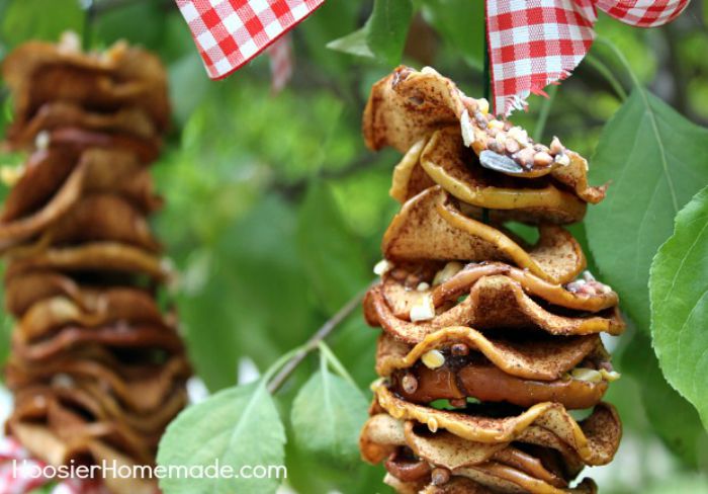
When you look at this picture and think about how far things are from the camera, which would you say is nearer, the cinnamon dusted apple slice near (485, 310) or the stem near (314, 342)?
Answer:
cinnamon dusted apple slice
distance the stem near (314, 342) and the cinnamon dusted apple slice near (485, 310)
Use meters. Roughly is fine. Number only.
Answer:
0.09
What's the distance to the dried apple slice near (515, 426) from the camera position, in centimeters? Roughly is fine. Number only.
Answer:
28
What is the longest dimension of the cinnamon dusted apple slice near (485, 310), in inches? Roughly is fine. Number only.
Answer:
2
